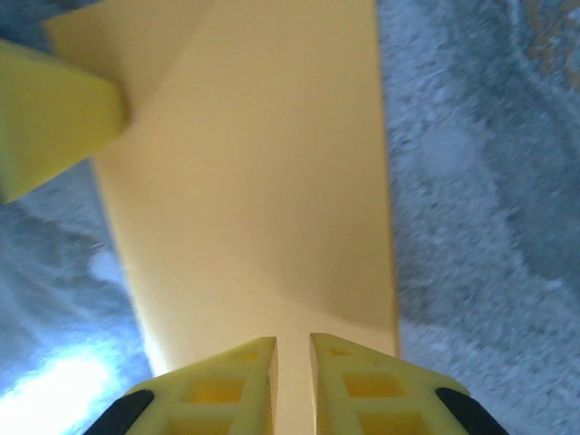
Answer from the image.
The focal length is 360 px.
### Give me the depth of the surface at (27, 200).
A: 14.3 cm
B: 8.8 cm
A

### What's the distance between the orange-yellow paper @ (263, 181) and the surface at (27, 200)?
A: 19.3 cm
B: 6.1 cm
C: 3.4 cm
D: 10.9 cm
D

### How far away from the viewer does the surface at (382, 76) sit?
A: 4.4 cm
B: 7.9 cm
B

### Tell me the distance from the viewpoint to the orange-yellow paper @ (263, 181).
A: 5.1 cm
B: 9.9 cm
B

